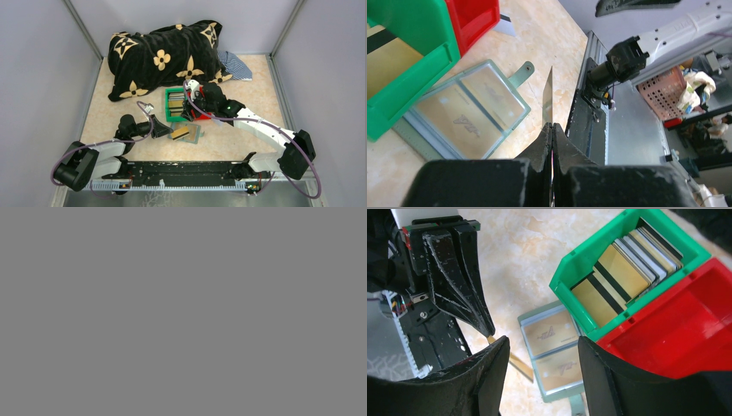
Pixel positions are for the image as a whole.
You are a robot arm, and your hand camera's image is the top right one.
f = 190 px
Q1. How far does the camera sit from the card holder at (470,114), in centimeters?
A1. I'd say 22.5 centimeters.

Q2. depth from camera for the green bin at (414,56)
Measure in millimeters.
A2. I'd estimate 209 millimeters.

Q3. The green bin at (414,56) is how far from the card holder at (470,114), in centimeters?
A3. About 9.0 centimeters.

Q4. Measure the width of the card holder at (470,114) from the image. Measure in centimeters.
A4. 10.0 centimeters wide.

